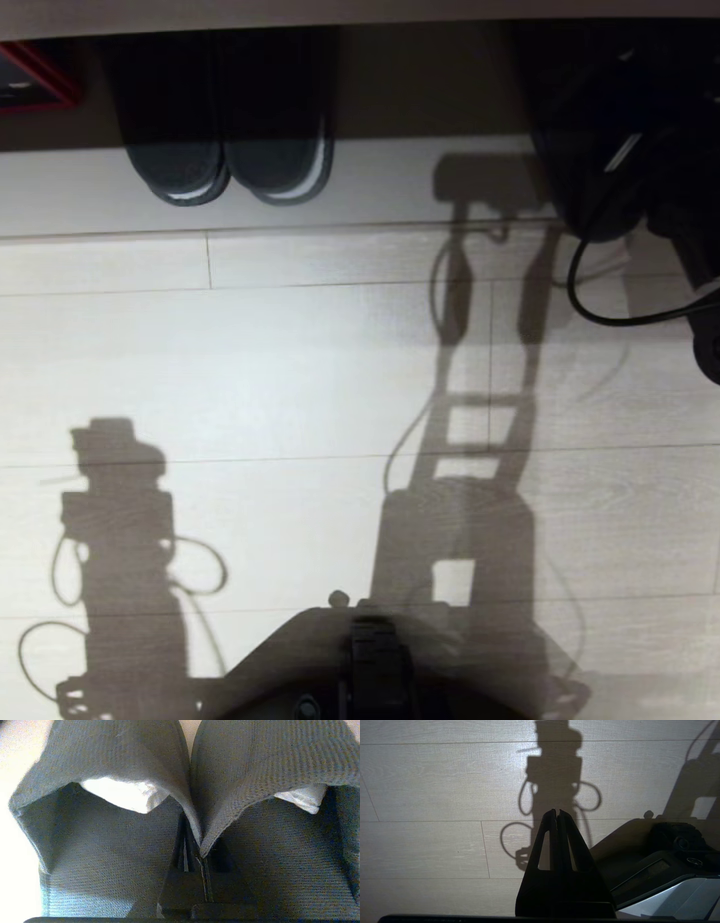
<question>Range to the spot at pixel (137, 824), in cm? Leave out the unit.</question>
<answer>13.7</answer>
